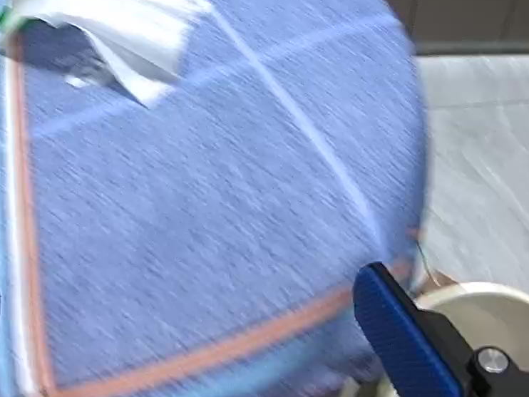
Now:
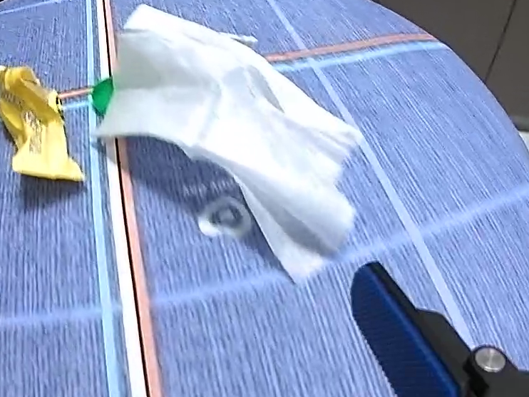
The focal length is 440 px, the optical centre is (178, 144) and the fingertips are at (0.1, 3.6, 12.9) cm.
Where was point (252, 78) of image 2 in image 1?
out of view
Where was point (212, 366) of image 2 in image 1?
[72, 172]
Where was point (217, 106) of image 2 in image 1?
out of view
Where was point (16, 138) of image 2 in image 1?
out of view
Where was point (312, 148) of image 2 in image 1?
[160, 14]
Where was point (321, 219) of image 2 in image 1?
[158, 51]
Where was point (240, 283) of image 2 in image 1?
[98, 112]
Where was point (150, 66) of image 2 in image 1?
out of view
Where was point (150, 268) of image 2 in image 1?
[28, 115]
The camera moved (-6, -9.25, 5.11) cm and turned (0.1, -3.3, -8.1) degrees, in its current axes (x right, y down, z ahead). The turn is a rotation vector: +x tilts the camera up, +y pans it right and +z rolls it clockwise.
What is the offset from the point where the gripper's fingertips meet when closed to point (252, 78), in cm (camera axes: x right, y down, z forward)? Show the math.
Match in image 1: out of view, so can't triangulate
Depth by eye ≈ 25.7 cm
Right of the camera = (x − centre x) × depth / focal length = (252 − 178) × 25.7 / 440 = 4.3 cm
Down from the camera = (y − centre y) × depth / focal length = (78 − 144) × 25.7 / 440 = -3.9 cm
From the fingertips = (right, down, depth) − fingertips = (4.3, -3.9, 25.7) − (0.1, 3.6, 12.9) = (4.2, -7.5, 12.8) cm
Between the fingers? no
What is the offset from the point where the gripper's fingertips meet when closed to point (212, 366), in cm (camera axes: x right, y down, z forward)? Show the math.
Match in image 1: (72, 172)
Lens distortion: too large to triangulate
Depth by eye ≈ 18.0 cm
Right of the camera ≈ 1.5 cm
Down from the camera ≈ 10.0 cm
From the fingertips = (right, down, depth) − fingertips = (1.5, 10.0, 18.0) − (0.1, 3.6, 12.9) = (1.4, 6.4, 5.1) cm
Between the fingers? no
